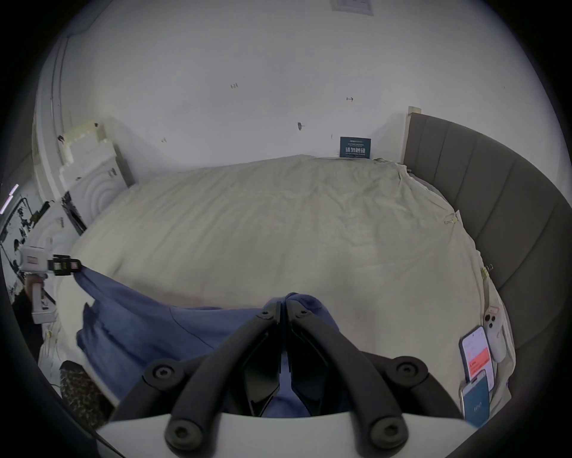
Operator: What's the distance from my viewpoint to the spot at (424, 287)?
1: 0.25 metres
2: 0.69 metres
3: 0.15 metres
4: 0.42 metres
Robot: 1
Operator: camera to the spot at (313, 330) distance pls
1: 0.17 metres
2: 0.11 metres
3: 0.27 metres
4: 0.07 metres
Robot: 4
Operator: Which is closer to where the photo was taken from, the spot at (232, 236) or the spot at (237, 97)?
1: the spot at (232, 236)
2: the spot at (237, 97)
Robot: 1
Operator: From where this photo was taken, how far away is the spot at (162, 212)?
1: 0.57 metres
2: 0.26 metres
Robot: 1
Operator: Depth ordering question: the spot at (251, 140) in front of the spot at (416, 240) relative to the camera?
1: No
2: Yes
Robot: 1
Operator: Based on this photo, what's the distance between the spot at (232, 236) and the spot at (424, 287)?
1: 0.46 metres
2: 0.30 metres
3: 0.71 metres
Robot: 1
